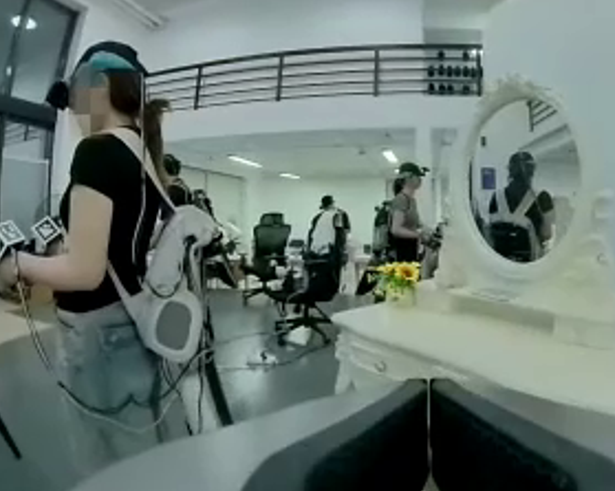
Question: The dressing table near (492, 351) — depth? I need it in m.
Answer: 0.74 metres

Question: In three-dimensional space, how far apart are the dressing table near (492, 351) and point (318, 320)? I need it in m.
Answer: 2.52 metres

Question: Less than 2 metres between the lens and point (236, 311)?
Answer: no

